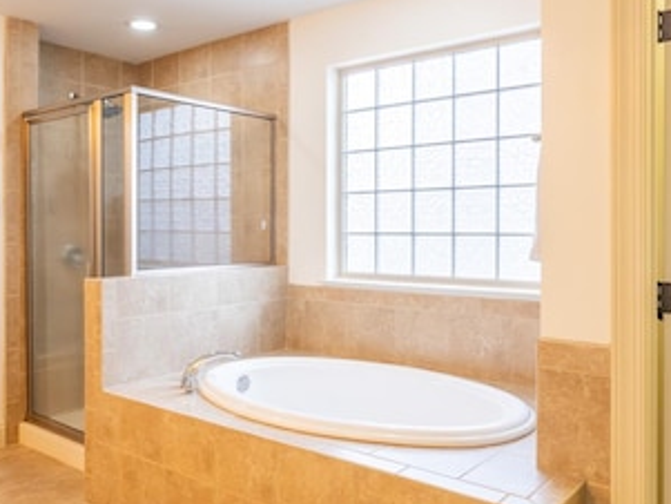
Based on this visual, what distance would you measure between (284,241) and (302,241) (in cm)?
12

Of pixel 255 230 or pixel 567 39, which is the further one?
pixel 255 230

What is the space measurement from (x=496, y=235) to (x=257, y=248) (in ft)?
4.20

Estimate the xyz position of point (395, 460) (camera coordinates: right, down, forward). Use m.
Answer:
(0.17, 0.60, 1.82)

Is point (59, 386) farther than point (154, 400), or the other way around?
point (59, 386)

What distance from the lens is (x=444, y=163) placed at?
3.02 metres

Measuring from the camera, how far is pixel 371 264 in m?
3.27

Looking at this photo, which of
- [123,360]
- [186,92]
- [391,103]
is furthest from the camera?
[186,92]

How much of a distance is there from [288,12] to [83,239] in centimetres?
158

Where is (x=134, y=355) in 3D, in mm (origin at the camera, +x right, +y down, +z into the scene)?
(-877, 448, 2682)

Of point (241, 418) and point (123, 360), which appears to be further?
point (123, 360)

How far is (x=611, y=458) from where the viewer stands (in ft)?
5.45

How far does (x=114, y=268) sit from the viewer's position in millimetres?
2829

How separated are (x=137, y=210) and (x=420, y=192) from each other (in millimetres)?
1357

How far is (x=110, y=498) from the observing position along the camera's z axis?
2.52 metres

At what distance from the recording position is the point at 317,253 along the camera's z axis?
10.9 feet

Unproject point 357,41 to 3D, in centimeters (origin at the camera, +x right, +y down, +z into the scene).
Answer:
(10, -107, 315)

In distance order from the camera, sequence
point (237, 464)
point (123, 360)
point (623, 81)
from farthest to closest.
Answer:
point (123, 360), point (237, 464), point (623, 81)

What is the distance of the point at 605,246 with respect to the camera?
166cm

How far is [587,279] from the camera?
1.69 meters

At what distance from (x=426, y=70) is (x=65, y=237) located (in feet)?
6.60

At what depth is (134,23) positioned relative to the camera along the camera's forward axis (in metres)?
3.37

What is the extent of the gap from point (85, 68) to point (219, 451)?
2.90 metres
